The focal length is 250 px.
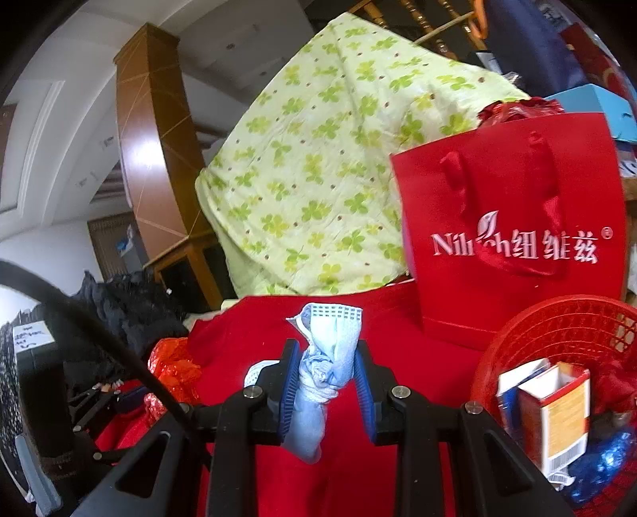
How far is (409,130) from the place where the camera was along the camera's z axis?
0.594 metres

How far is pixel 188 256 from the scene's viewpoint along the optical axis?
106.8 centimetres

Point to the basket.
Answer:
[557,322]

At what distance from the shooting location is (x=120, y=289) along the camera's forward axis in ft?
2.599

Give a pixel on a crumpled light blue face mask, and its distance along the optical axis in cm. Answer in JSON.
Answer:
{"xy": [327, 358], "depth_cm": 11.4}

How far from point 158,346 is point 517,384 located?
0.306m

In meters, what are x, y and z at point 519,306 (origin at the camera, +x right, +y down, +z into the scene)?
(0.271, 0.036, 0.255)

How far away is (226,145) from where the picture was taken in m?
1.096

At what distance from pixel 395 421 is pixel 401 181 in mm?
367

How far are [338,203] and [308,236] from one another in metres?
0.196

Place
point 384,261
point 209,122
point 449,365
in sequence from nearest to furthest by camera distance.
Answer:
point 449,365 → point 384,261 → point 209,122

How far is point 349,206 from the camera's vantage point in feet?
3.321

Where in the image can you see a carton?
(553,414)

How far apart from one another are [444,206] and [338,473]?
385 millimetres

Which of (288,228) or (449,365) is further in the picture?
(288,228)

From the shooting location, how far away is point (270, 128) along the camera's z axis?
3.308ft

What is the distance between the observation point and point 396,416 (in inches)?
2.82

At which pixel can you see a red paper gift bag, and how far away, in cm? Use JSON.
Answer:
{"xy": [514, 223], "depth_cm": 22.9}

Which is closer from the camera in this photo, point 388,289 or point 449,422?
point 449,422

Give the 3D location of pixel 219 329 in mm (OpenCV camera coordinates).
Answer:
(-349, 167, 769)

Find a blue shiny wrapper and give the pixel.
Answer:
(601, 465)

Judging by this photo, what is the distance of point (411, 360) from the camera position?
390mm
